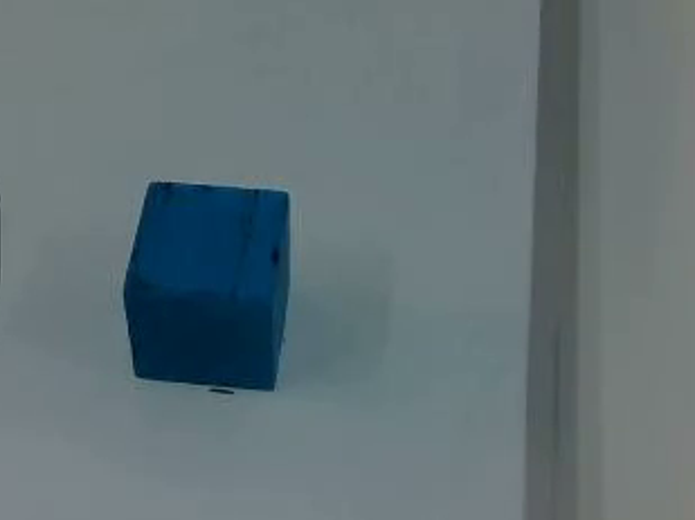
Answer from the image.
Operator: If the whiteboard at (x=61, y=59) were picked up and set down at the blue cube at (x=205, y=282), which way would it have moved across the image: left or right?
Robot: right
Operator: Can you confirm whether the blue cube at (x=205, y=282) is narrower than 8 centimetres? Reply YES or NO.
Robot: YES
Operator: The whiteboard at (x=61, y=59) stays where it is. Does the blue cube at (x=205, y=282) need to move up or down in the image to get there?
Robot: up
